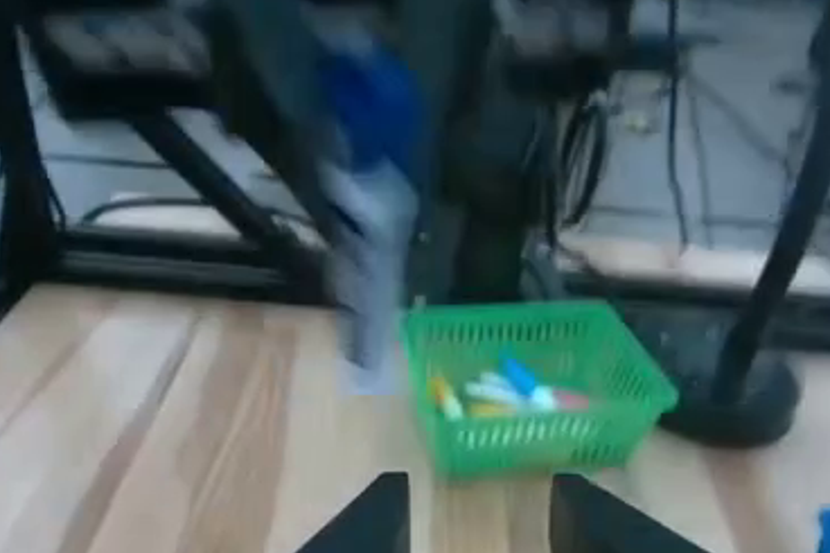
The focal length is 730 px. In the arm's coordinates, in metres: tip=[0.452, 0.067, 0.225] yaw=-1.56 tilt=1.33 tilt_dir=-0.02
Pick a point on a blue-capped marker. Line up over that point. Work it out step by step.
Blue-capped marker: at (535, 391)
Where the gripper would land: below the image
Error right in the image: about 0.098 m
Error up in the image: about 0.314 m
Image right, in the arm's axes = (cos(yaw), sin(yaw)) = (cos(-1.56), sin(-1.56)) = (0.011, -1.000)
Image up, in the arm's axes = (-sin(yaw), cos(yaw)) = (1.000, 0.011)
Move = error right * image right + error up * image up = 0.098 * (0.011, -1.000) + 0.314 * (1.000, 0.011) = (0.315, -0.095) m
Target = tip + move = (0.452, 0.067) + (0.315, -0.095) = (0.767, -0.028) m
Length of the move = sqrt(0.315^2 + (-0.095)^2) = 0.329 m
Lined up already (within 0.02 m)? 0.329 >= 0.02, so no
